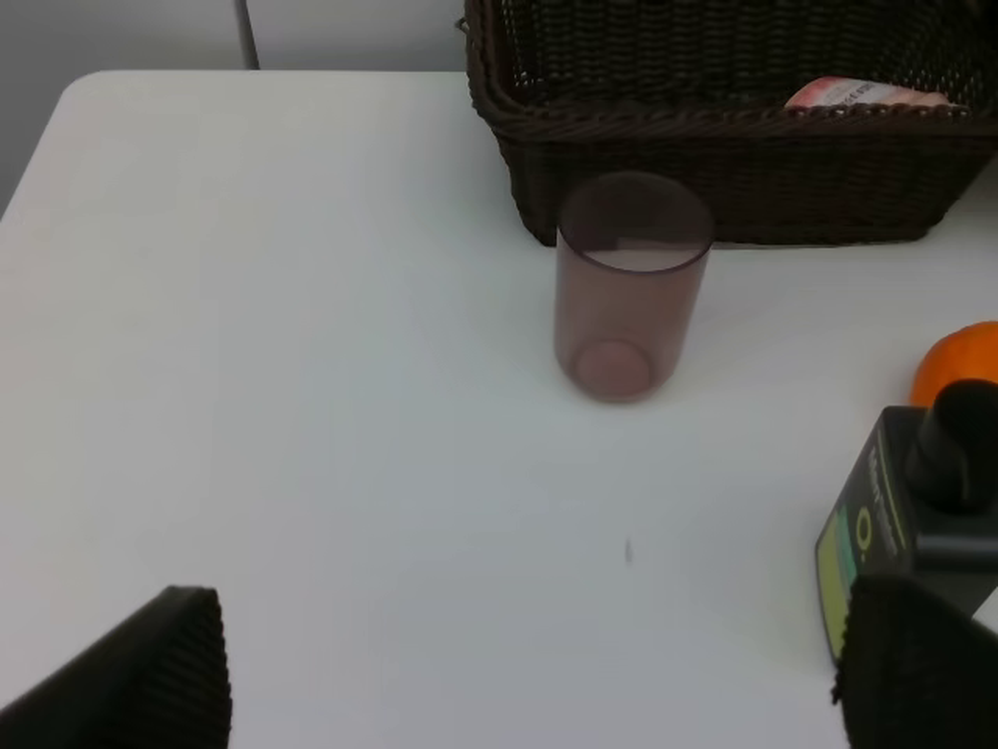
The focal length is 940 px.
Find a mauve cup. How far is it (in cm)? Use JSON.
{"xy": [630, 289], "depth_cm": 39.9}
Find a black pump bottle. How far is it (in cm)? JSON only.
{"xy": [913, 525], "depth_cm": 30.6}
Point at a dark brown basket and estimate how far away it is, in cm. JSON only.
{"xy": [735, 141], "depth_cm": 46.7}
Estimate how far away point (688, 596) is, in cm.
40.5
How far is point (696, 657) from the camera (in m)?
0.388
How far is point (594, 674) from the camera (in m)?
0.382
